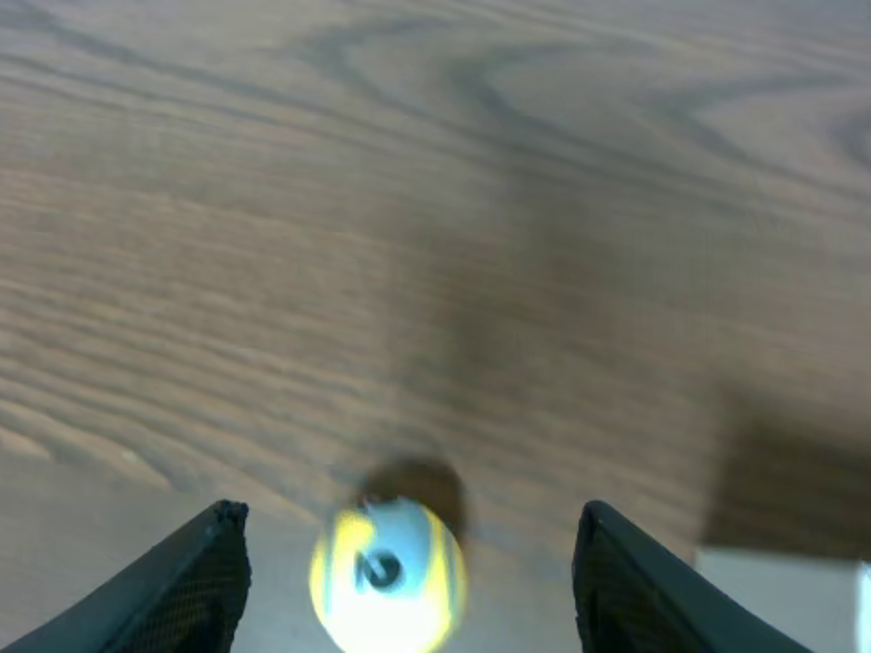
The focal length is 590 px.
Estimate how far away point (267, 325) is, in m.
0.291
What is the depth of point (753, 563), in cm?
20.5
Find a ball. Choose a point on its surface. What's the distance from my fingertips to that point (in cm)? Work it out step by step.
Where the fingertips would meet: at (395, 535), depth ≈ 9.5 cm
Ball: at (387, 572), depth ≈ 20.1 cm
Forward = object depth − fingertip depth = 20.1 − 9.5 = 10.6 cm
Right of the fingertips ≈ -0.4 cm
Down from the fingertips ≈ 5.0 cm
Straight-line distance = √(forward² + right² + down²) = √(10.6² + (-0.4)² + 5.0²) = 11.7 cm
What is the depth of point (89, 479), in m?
0.272
